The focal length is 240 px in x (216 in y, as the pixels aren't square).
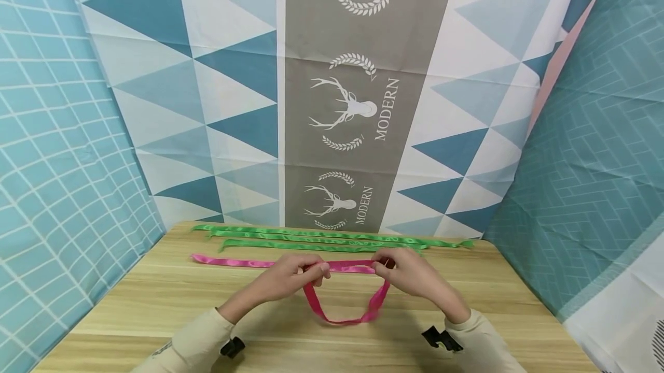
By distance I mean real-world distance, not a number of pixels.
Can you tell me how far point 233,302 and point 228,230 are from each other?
0.385 metres

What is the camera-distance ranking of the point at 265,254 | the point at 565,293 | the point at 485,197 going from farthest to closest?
the point at 265,254
the point at 485,197
the point at 565,293

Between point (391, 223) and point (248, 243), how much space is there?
1.395 feet

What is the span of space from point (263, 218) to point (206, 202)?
171mm

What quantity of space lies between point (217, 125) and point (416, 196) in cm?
56.3

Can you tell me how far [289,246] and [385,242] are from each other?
288mm

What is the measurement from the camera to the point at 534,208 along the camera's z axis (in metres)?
0.604

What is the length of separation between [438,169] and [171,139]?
2.240 feet

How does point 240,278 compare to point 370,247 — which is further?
point 370,247

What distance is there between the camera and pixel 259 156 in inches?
24.21

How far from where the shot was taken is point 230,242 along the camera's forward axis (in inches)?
25.43

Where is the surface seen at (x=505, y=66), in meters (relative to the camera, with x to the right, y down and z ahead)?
(0.351, -0.279, 0.504)

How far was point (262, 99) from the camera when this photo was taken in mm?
536

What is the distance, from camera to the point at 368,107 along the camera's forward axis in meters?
0.553

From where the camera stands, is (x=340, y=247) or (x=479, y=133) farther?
(x=340, y=247)

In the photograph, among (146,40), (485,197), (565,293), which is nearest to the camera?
(146,40)

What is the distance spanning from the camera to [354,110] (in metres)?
0.556

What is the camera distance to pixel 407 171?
0.648 m

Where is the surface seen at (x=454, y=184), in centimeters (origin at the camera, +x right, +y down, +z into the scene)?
(32.7, -0.4, 67.5)

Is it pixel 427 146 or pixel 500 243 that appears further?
pixel 500 243

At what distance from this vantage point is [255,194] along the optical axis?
69.0cm

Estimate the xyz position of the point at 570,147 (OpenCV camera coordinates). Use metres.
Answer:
(0.491, -0.091, 0.507)

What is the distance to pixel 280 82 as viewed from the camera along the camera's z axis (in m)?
0.519
